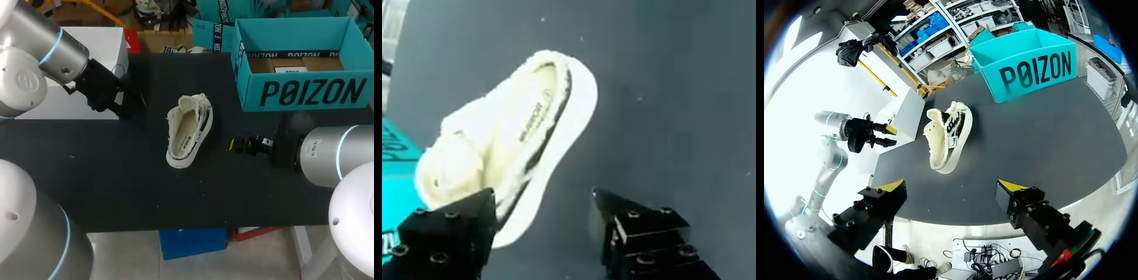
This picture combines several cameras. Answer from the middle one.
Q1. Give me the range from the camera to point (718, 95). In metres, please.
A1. 0.194 m

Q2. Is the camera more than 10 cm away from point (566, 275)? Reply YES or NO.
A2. YES

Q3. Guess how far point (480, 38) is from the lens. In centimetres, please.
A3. 36.5 cm

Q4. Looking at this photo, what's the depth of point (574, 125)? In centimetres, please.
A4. 26.0 cm

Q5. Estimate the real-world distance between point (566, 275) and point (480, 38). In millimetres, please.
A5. 356 mm

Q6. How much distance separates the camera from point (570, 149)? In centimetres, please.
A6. 27.8 cm

